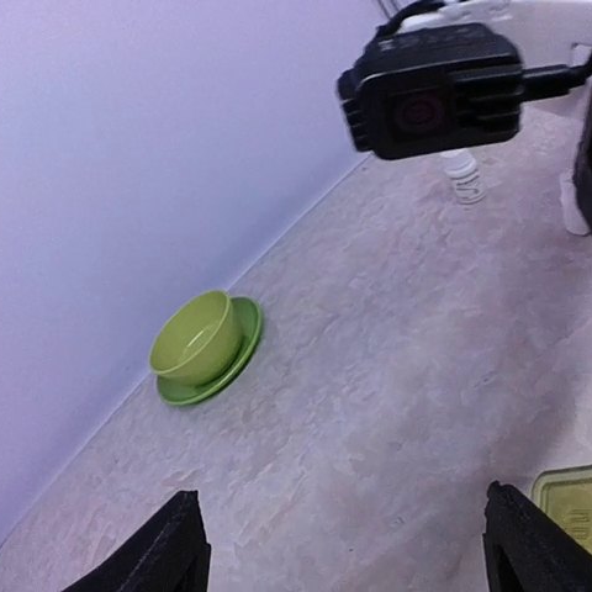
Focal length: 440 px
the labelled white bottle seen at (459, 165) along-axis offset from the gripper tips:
0.36 meters
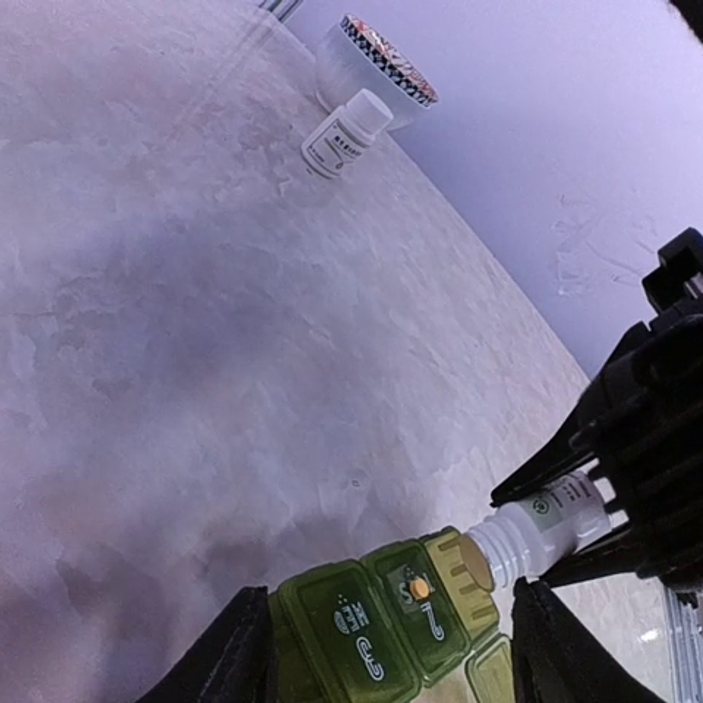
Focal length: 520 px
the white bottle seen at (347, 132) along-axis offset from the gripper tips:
0.28 meters
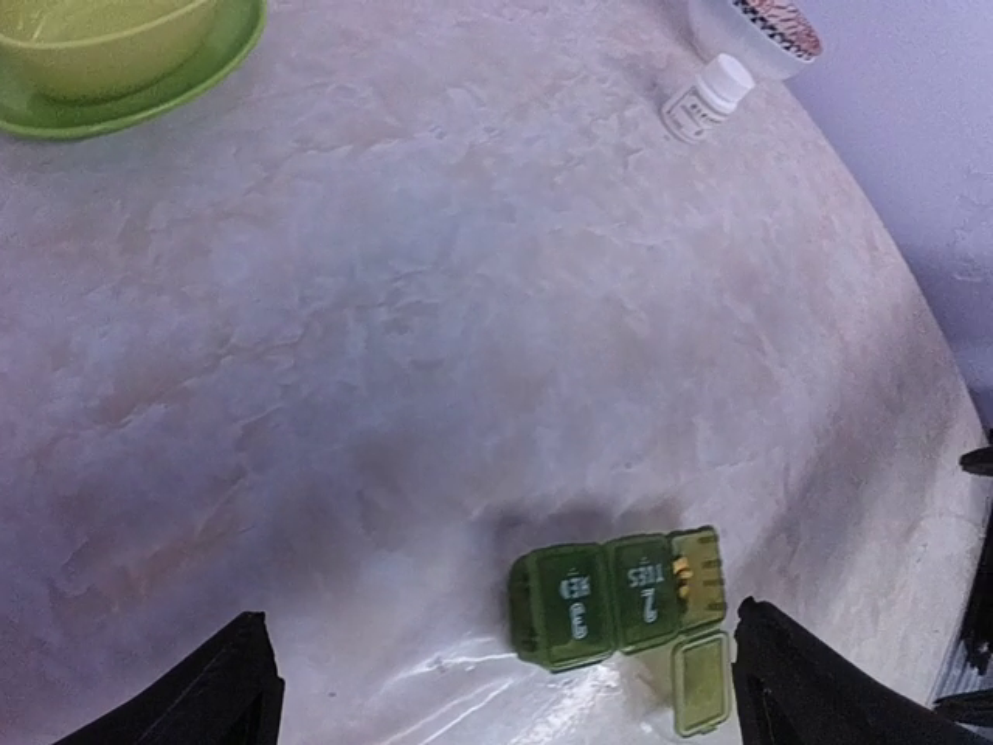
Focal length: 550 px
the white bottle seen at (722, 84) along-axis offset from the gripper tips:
0.26 meters
